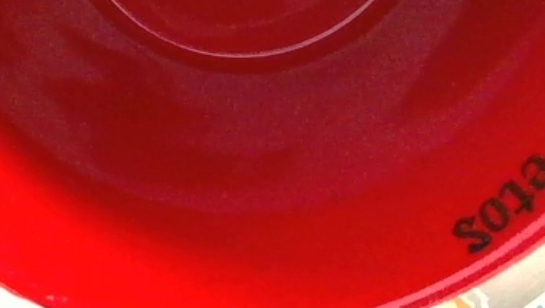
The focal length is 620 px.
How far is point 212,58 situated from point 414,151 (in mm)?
47

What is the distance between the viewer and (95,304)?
0.263 feet

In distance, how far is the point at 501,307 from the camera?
13.939 ft

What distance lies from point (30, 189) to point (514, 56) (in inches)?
3.07

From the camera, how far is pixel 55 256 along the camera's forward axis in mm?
84

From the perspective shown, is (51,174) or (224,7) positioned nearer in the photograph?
(51,174)

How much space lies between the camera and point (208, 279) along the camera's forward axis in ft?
0.300

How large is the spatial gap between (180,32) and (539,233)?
0.078 m

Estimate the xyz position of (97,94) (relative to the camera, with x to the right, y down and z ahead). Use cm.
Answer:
(-3.3, -1.1, 11.5)

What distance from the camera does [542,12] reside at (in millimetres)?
99

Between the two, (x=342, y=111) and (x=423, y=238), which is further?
(x=342, y=111)

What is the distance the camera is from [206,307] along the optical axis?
8.6cm

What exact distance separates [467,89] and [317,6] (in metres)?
0.037

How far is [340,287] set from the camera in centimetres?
8.8

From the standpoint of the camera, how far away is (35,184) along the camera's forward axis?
0.308ft

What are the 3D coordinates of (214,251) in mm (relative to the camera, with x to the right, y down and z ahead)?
(-9, 16, 98)

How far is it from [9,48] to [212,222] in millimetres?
48

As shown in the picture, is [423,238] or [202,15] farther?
[202,15]

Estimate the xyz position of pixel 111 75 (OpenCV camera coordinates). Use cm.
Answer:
(-3.1, -1.5, 11.9)

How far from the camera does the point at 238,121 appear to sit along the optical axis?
0.122 m
